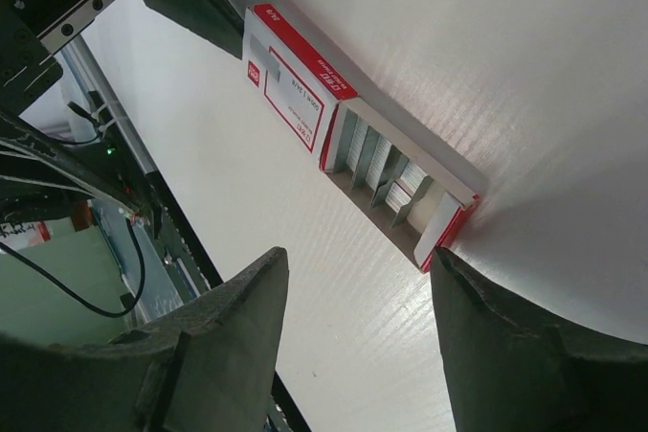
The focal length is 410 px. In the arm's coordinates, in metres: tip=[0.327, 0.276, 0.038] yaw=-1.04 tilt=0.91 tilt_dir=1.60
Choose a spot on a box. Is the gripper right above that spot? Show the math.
Box: pixel (403, 175)
Spot straight below the gripper: (400, 232)
Offset right in the image ≈ -0.002 m
Offset up in the image ≈ 0.023 m
Image right, in the arm's axes = (cos(yaw), sin(yaw)) = (cos(-1.04), sin(-1.04)) = (0.506, -0.862)
Image up, in the arm's axes = (-sin(yaw), cos(yaw)) = (0.862, 0.506)
Move = offset right × image right + offset up × image up = -0.002 × (0.506, -0.862) + 0.023 × (0.862, 0.506) = (0.019, 0.013) m
Goal = tip + move = (0.327, 0.276) + (0.019, 0.013) = (0.346, 0.289) m
Distance to move = √(0.019² + 0.013²) = 0.023 m
Lined up (within 0.02 m)? 0.023 ≥ 0.02, so no
